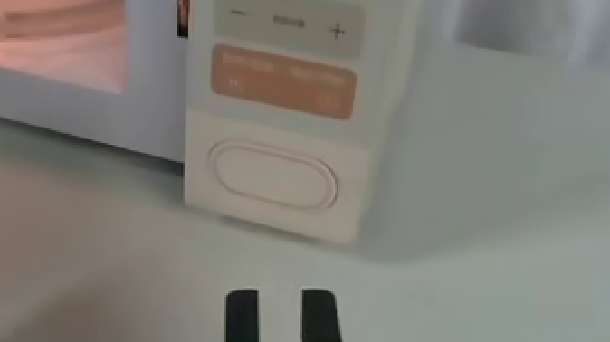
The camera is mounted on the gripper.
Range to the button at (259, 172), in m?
0.305 m
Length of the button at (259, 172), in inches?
2.2 in
